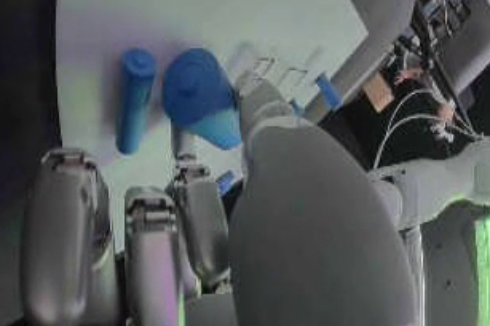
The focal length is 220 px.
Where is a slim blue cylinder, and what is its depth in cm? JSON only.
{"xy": [134, 99], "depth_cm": 8.5}
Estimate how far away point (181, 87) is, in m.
0.11
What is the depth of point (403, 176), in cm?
34.0
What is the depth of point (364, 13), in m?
0.22
